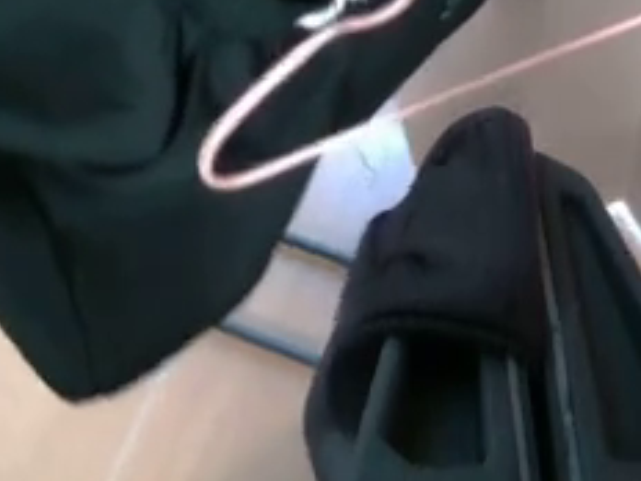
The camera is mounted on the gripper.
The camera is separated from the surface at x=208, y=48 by 44.9 centimetres.
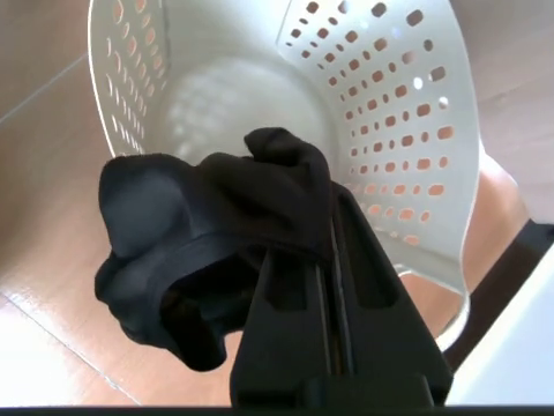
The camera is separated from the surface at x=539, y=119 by 64.2 centimetres.
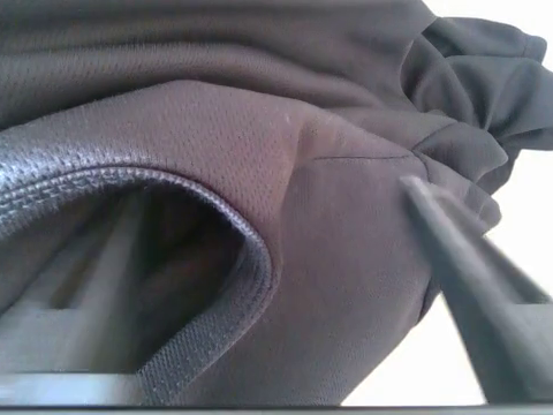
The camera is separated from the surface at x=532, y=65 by 31.6 centimetres.
